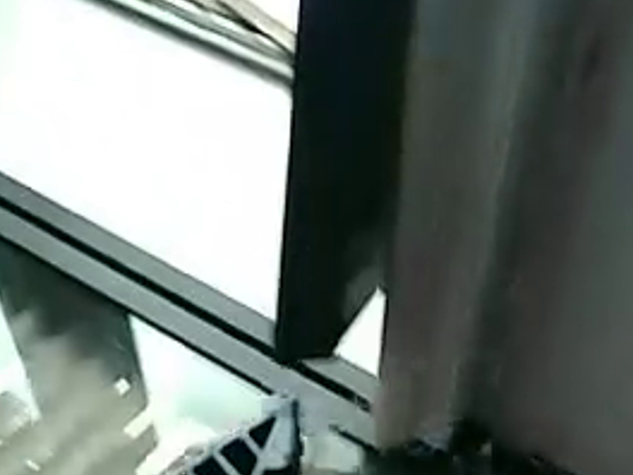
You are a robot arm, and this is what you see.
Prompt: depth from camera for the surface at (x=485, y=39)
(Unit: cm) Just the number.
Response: 25.6

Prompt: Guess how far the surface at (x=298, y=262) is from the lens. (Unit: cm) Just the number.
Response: 31.1

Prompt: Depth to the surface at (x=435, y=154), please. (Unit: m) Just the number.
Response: 0.285

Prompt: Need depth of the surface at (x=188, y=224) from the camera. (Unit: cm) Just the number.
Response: 50.3

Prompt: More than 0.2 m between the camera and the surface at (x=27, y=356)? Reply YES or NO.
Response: YES

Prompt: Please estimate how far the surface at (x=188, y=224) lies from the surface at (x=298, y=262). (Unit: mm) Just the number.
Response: 200

